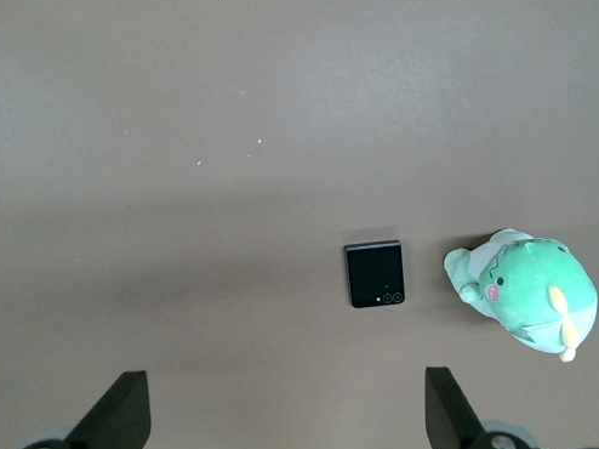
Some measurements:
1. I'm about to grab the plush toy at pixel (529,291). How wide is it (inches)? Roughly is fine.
4 in
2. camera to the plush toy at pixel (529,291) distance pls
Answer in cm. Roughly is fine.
44 cm
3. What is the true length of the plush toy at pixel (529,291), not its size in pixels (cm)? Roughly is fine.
15 cm
